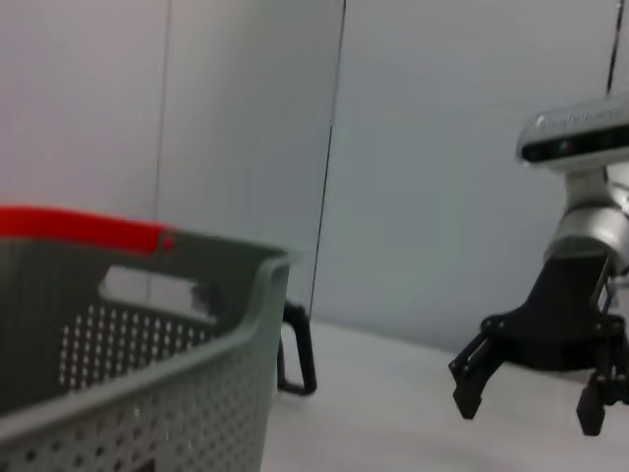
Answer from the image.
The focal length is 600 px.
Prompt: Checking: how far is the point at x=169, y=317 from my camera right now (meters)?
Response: About 0.445 m.

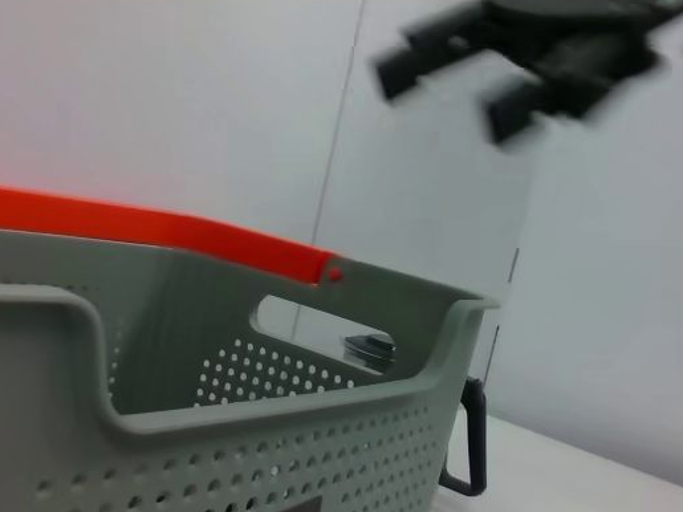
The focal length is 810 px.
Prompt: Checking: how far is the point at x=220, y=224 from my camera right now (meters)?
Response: About 0.547 m.

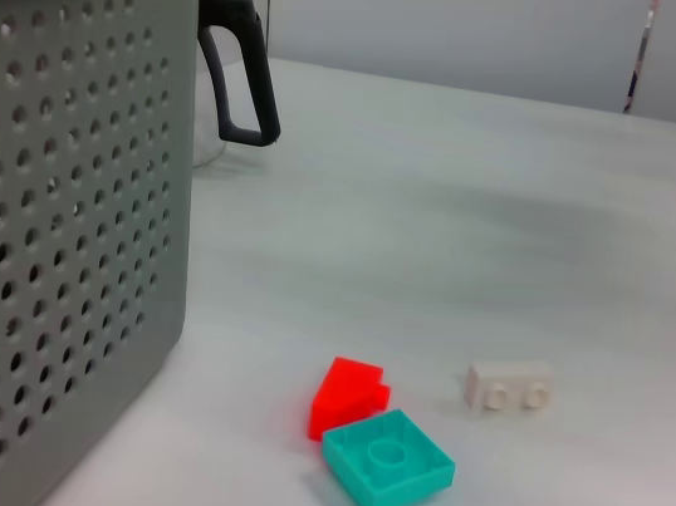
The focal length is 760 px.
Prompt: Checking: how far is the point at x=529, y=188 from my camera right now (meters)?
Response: About 0.532 m.

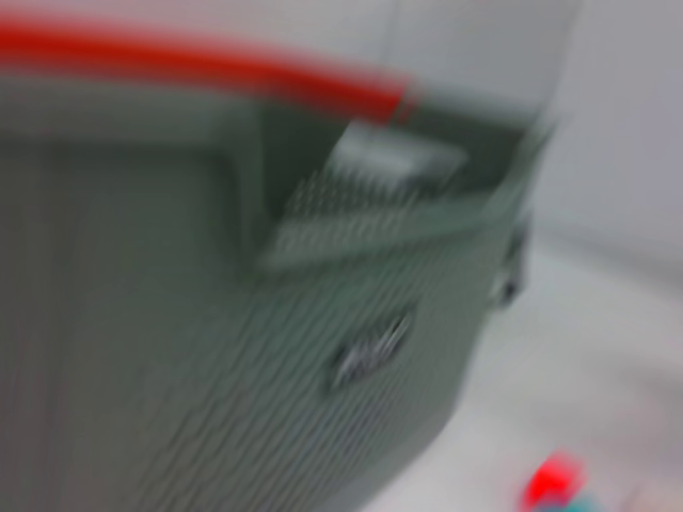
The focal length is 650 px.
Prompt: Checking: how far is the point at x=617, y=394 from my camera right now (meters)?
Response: About 0.601 m.

